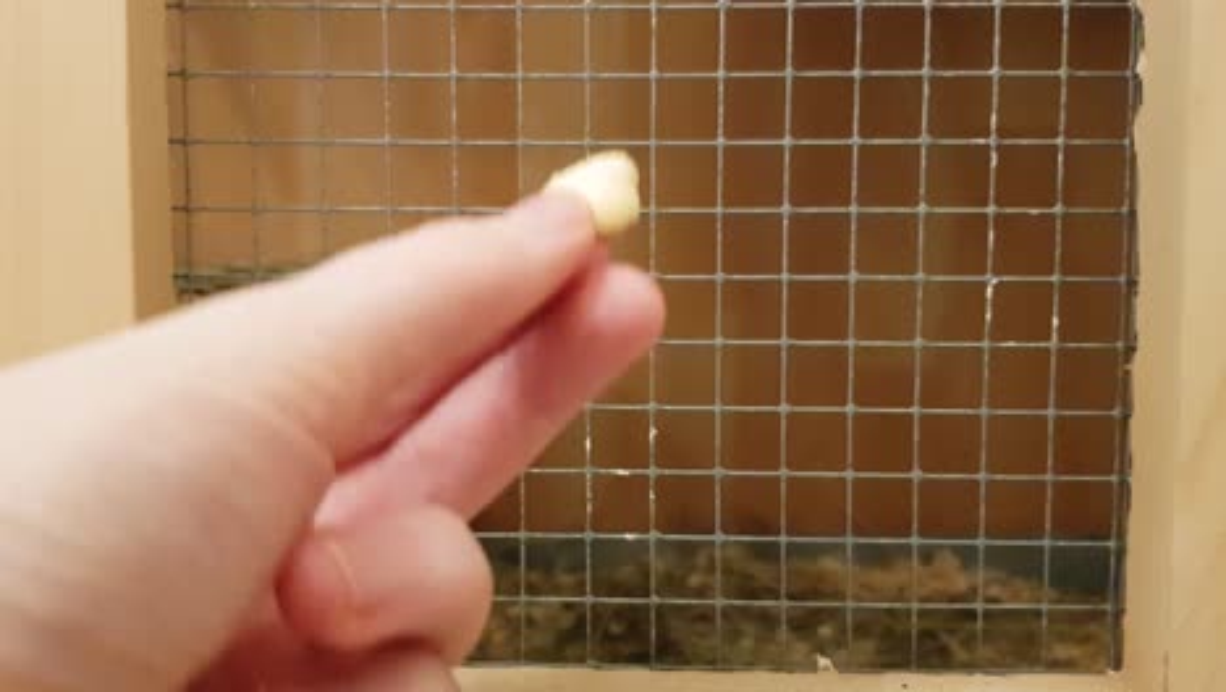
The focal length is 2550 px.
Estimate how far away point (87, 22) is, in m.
0.423
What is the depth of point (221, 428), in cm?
28.9
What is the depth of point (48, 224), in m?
0.428
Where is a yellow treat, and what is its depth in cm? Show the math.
Location: (603, 190)
Endpoints: (575, 163), (637, 218)
Size in the image = √((637 - 575)² + (218 - 163)²) = 83 px
Real size ≈ 1.1 cm
Depth = focal length × real size / size in the image = 2550 × 1.1 / 83 = 33.8 cm
